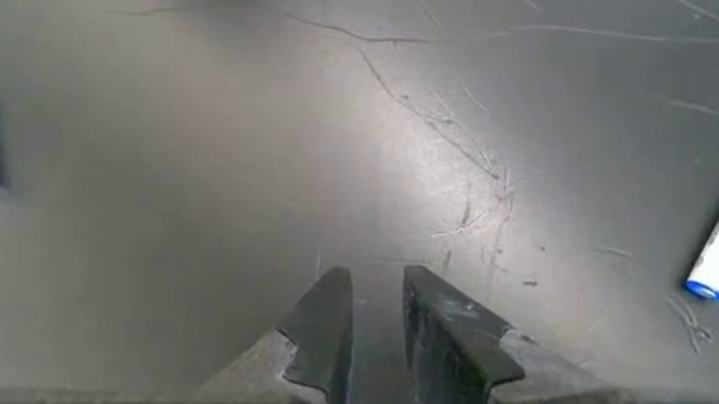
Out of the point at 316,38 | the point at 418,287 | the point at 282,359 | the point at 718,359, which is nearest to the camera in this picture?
the point at 282,359

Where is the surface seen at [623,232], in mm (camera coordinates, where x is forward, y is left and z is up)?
(171, -88, -10)

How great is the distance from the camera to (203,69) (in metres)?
0.195

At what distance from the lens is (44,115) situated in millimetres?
195

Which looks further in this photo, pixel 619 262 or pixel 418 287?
pixel 619 262

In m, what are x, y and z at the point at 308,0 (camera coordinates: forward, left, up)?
(0.200, 0.021, 0.081)

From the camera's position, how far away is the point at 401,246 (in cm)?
17.4

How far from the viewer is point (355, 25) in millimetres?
196

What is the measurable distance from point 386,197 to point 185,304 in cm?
8.1

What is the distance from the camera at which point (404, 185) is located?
180 mm

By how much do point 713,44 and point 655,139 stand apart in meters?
0.043

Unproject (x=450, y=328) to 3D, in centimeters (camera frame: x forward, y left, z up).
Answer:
(7.7, -1.4, -1.9)

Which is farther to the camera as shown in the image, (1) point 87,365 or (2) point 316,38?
(2) point 316,38

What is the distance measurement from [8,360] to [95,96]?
0.106m

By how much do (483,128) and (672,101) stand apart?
0.216ft

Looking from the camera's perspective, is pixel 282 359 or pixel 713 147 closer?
pixel 282 359

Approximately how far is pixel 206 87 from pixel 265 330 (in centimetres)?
9.6

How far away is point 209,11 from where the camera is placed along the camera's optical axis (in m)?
0.201

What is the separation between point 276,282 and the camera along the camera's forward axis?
6.84 inches

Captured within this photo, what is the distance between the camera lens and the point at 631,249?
6.69 inches

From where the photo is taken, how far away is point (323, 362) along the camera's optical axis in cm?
6.4

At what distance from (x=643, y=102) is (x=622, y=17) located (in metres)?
0.034

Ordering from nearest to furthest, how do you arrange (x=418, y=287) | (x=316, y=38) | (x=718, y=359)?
(x=418, y=287)
(x=718, y=359)
(x=316, y=38)
